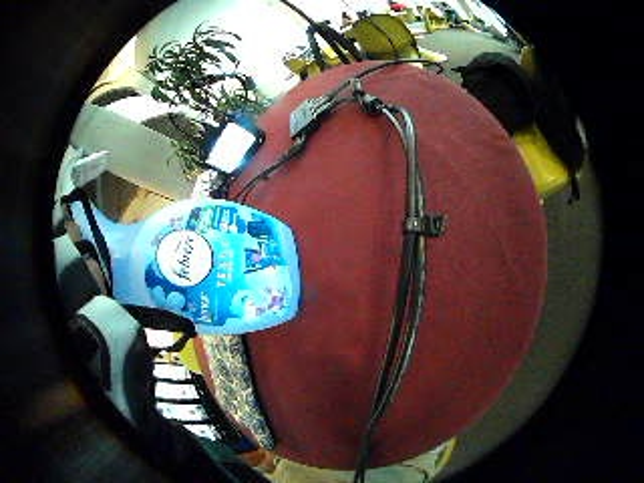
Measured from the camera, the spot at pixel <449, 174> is 7 centimetres away.
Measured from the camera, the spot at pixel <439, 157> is 8 centimetres away.
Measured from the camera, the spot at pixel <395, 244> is 9 centimetres away.
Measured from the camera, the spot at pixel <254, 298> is 9 centimetres away.
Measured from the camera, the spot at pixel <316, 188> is 14 centimetres away.
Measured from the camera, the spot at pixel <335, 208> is 12 centimetres away.
